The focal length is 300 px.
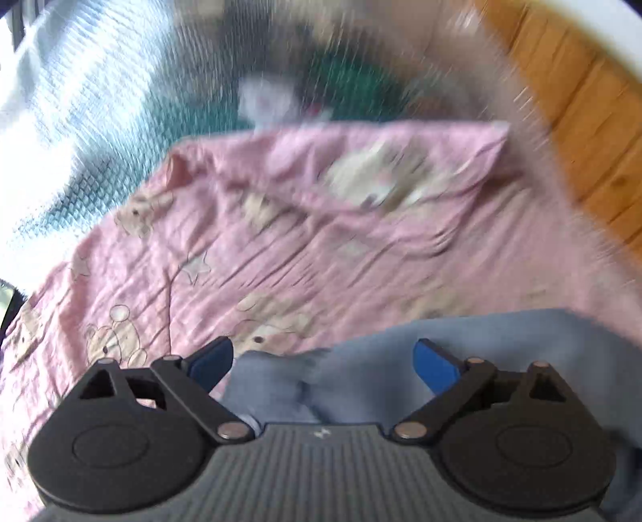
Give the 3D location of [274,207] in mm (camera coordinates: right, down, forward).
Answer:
(-39, -51, 240)

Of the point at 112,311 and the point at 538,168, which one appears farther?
the point at 538,168

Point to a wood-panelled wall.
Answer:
(582,140)

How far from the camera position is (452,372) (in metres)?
0.095

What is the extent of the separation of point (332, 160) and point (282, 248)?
0.295 ft

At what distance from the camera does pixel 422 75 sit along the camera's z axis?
269 millimetres

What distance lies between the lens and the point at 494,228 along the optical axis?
25.3cm

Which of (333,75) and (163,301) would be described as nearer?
(163,301)

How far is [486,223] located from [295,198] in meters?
0.181

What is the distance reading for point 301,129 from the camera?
9.74 inches

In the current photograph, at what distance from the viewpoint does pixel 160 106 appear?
282 mm

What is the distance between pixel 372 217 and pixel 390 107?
0.149m

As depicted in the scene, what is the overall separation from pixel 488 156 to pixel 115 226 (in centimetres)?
36.0

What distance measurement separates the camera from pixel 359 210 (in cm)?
24.2

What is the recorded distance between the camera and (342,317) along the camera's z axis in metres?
0.205

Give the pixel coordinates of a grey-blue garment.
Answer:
(401, 361)

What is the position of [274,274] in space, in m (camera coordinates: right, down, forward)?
(-0.035, 0.004, 0.214)

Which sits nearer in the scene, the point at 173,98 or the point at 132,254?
the point at 132,254

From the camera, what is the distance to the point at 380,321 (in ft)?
0.686
